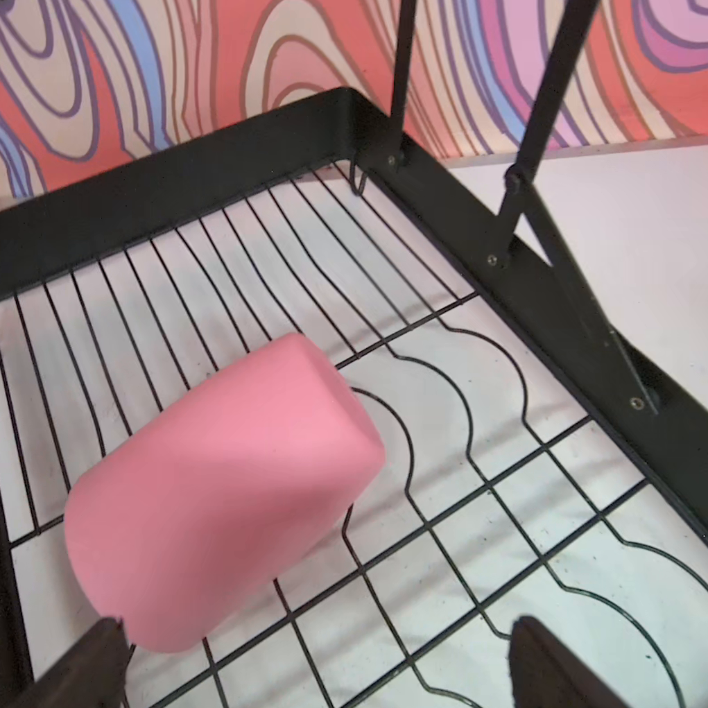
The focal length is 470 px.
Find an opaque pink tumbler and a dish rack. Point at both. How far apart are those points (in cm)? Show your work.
Opaque pink tumbler: at (236, 480), depth: about 15.5 cm
Dish rack: at (564, 498), depth: about 21.7 cm
Difference in the image plane: about 14.3 cm
Depth difference = 21.7 - 15.5 = 6.2 cm
Distance = sqrt(difference in the image plane^2 + depth difference^2) = sqrt(14.3^2 + 6.2^2) = 15.6 cm
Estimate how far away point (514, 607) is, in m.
0.195
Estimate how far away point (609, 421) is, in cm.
22.8
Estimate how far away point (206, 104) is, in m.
0.357
